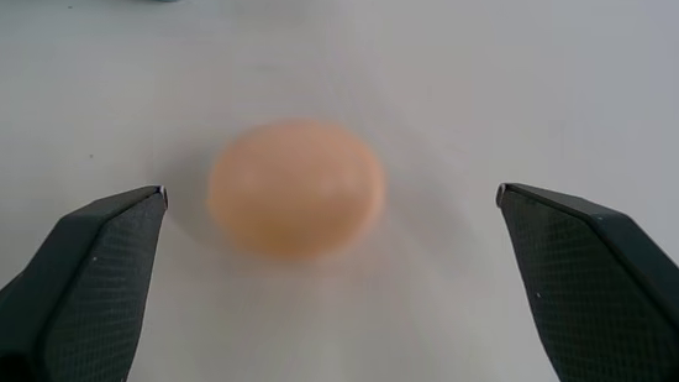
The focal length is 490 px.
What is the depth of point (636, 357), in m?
0.063
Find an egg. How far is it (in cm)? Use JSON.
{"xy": [295, 191], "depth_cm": 13.1}
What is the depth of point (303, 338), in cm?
12.8
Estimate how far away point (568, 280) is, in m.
0.078
